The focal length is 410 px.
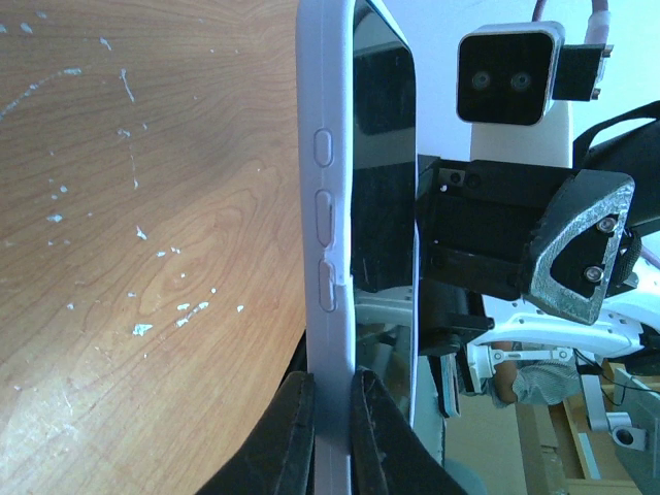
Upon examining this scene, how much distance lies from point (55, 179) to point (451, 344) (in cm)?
35.7

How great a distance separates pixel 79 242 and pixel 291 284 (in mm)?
211

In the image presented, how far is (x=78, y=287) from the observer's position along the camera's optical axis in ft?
0.624

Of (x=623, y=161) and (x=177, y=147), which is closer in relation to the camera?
(x=623, y=161)

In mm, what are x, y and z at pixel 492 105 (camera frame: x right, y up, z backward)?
(81, 70, -195)

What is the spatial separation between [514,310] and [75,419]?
1.285 ft

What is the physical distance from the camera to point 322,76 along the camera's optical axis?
72 millimetres

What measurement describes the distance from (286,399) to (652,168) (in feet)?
0.813

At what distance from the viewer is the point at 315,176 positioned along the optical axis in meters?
0.077

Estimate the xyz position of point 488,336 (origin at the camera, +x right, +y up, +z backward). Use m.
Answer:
(0.167, -0.091, -0.415)

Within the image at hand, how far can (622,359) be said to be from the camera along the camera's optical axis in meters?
0.441

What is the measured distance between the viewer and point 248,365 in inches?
11.80

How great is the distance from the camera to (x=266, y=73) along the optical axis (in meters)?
0.414

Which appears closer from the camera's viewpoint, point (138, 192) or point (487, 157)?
point (487, 157)

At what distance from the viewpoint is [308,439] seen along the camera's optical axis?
70 millimetres

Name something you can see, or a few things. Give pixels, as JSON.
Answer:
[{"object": "dark screen", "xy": [384, 155]}]

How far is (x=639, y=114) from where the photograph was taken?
24.2 centimetres

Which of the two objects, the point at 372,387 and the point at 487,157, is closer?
the point at 372,387
